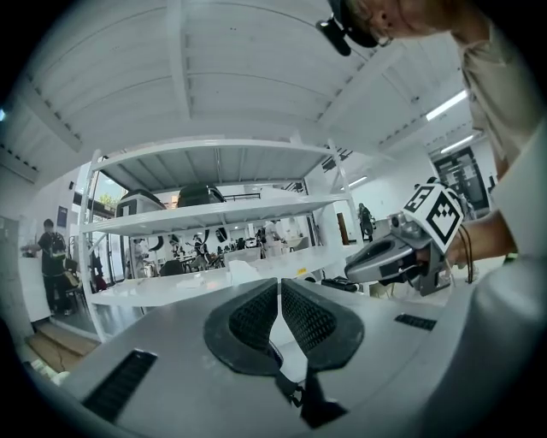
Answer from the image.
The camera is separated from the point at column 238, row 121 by 54.3 inches.
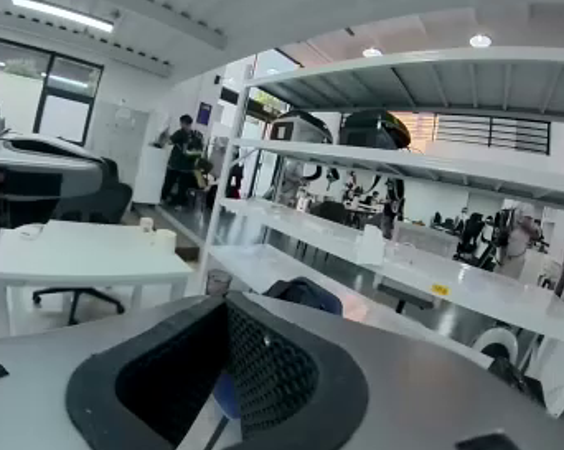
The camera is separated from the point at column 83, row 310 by 59.7 inches.
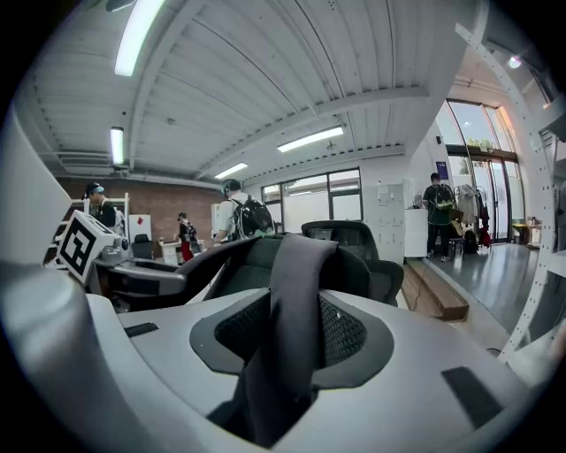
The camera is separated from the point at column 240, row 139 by 97.6 inches.
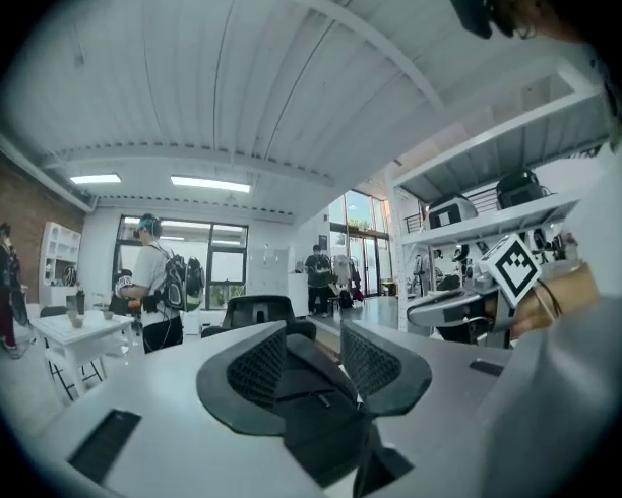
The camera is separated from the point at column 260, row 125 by 59.6 inches.
